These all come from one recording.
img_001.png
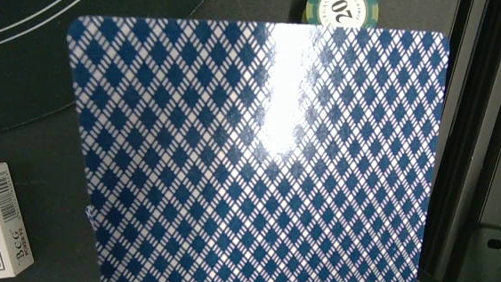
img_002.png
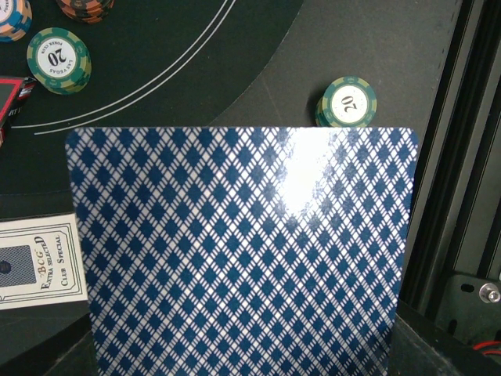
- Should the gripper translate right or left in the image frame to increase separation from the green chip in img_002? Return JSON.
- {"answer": "left"}
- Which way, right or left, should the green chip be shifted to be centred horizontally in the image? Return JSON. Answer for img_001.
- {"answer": "left"}
